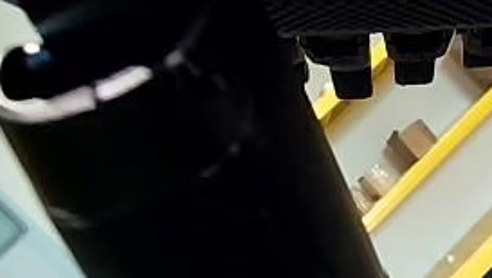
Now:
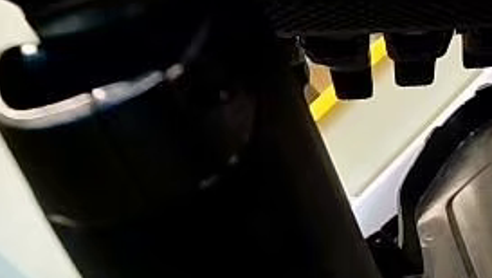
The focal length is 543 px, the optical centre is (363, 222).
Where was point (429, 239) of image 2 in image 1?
out of view
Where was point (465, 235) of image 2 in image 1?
out of view
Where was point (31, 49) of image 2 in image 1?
on the gripper
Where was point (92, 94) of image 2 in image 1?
on the gripper
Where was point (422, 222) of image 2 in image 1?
out of view
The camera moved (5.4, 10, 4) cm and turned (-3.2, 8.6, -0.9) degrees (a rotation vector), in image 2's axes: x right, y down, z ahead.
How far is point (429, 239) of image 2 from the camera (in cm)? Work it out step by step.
Same point in image 1: out of view, so can't triangulate
Depth ≈ 35.1 cm
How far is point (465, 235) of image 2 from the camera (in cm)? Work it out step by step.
Same point in image 1: out of view, so can't triangulate
Depth ≈ 32.9 cm
